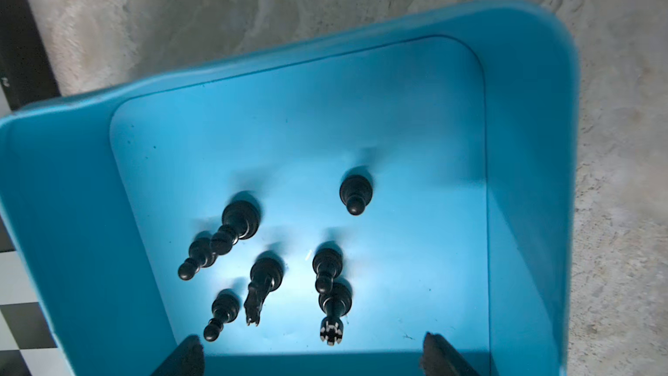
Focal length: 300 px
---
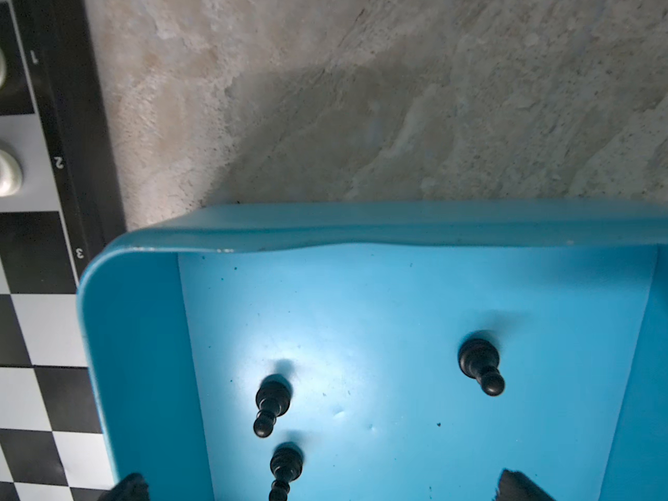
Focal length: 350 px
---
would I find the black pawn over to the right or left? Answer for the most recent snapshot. Right.
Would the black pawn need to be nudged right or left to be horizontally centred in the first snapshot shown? Right.
